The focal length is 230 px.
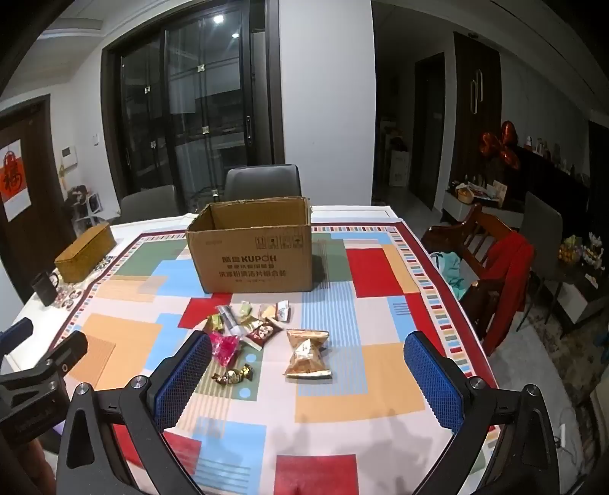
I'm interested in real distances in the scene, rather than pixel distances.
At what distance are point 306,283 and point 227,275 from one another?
155 mm

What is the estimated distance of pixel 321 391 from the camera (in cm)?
29.7

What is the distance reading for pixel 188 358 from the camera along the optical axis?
0.080 metres

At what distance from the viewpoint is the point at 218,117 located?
53.13 inches

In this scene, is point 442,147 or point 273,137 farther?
point 442,147

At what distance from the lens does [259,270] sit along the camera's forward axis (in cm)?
43.3

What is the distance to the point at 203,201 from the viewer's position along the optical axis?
175.1 centimetres

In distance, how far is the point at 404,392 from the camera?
0.925ft

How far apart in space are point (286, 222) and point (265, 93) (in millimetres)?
1275

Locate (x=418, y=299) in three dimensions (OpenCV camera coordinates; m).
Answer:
(0.224, 0.076, 0.437)

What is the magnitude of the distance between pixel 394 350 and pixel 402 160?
355.4 cm

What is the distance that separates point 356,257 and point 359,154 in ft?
3.641

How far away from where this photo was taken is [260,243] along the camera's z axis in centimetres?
39.8

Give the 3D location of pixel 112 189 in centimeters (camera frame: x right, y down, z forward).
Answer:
(-174.8, -65.6, 148.6)

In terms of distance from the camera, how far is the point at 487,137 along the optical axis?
165.3 cm

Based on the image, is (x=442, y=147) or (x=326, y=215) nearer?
(x=326, y=215)

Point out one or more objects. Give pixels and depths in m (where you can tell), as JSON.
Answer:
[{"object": "pink packet", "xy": [225, 348], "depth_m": 0.328}, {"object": "gold twisted candy", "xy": [233, 376], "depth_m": 0.304}, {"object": "tan packet", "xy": [307, 356], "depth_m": 0.311}, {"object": "dark mug", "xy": [44, 287]}, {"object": "open cardboard box", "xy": [252, 251], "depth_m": 0.407}, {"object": "red garment", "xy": [502, 274], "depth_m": 0.537}]

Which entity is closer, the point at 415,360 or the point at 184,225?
the point at 415,360
